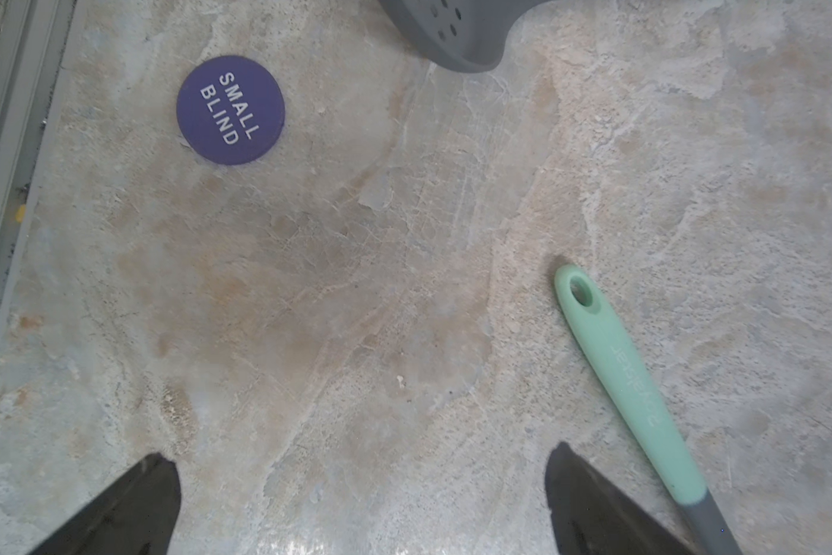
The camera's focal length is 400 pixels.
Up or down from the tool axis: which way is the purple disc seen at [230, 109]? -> up
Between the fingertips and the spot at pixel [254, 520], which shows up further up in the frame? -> the fingertips
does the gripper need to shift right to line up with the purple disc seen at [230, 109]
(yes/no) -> no
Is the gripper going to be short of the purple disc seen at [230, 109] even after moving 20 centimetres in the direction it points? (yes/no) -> no
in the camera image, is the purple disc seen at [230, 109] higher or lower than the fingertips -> higher
